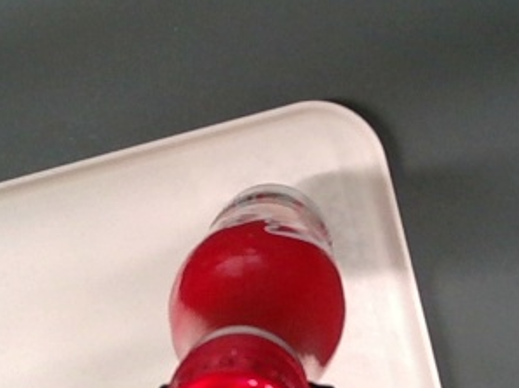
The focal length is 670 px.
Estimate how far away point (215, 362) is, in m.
0.125
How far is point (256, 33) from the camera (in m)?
0.320
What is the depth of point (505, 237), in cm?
32.3
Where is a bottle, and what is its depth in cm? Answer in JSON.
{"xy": [258, 296], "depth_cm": 17.0}
